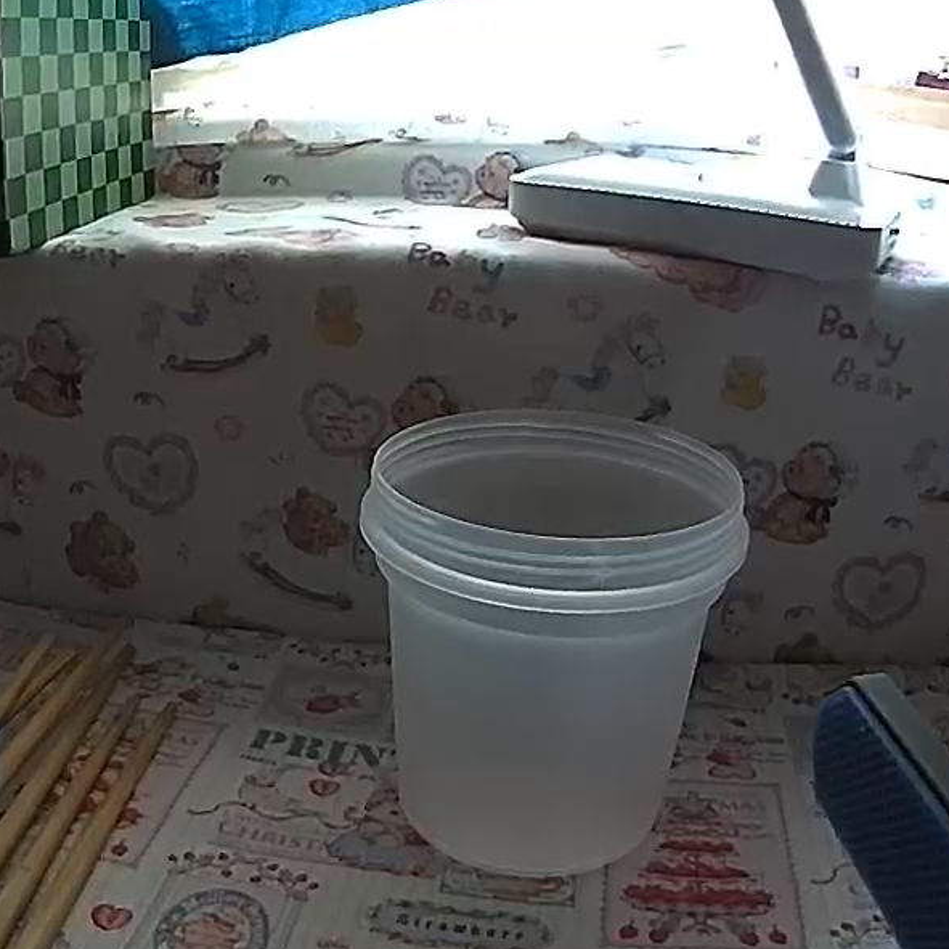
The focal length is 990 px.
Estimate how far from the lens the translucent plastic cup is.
20.6 centimetres.

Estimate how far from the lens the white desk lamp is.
28.1 centimetres.

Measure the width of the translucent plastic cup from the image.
7.6 centimetres.

